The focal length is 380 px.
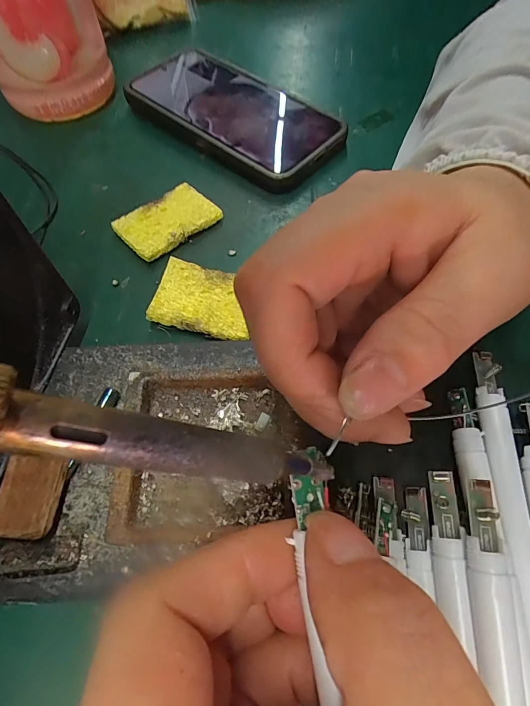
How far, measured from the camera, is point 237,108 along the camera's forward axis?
0.266 m

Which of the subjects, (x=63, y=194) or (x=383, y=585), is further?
(x=63, y=194)

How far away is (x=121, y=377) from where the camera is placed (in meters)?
0.172

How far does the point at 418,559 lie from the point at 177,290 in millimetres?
159

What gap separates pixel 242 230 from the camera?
228 mm

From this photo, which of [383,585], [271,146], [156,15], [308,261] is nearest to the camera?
[383,585]

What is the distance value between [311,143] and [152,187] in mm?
108

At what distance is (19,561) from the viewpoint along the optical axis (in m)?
0.136

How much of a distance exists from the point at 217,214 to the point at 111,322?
0.294 feet

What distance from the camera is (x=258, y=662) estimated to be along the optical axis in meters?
0.095

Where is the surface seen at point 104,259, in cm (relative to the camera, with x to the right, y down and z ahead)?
(-9.2, -5.4, 22.1)

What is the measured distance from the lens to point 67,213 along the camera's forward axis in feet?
0.789

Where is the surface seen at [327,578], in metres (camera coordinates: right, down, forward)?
(0.012, 0.042, 0.071)

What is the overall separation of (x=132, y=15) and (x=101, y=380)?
1.163 ft

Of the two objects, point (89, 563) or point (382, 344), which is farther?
point (89, 563)

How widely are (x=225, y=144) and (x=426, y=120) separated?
4.82 inches

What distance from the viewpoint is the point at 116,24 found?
0.335 metres

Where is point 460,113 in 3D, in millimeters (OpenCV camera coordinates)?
(87, -106, 170)

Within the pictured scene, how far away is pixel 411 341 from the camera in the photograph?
9.2 centimetres

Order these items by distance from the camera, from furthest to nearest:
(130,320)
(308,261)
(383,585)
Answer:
1. (130,320)
2. (308,261)
3. (383,585)

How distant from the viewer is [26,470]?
0.147m

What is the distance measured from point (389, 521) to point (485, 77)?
20.3 centimetres

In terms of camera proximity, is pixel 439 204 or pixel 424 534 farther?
pixel 424 534
